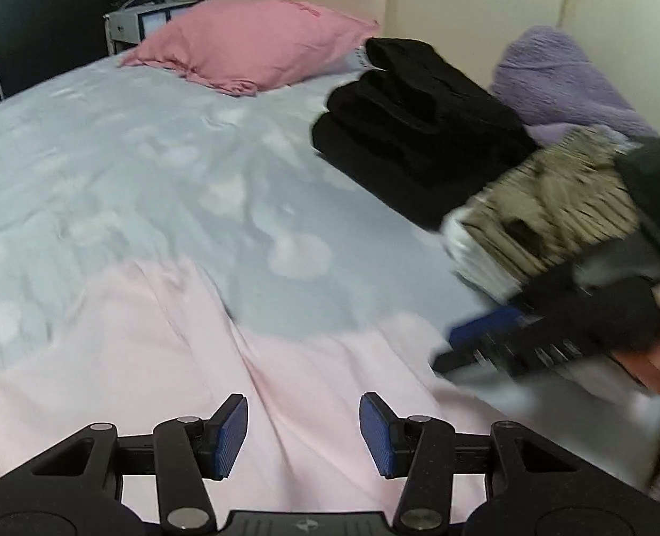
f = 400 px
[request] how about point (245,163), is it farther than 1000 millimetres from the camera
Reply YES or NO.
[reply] NO.
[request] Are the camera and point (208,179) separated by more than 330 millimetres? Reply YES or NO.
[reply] YES.
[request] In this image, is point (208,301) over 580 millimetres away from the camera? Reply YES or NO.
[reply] NO.
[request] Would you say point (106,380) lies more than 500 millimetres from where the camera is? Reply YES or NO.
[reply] NO.
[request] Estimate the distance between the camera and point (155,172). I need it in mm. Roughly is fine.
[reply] 515 millimetres.
